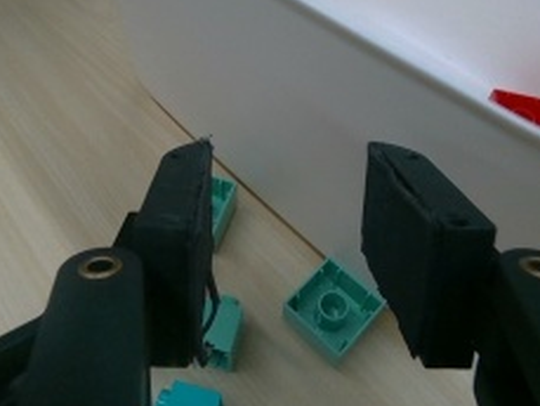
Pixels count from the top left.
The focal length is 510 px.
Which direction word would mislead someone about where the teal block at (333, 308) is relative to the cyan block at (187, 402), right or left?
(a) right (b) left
(b)
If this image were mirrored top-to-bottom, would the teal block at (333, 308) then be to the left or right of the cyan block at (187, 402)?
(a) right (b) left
(a)
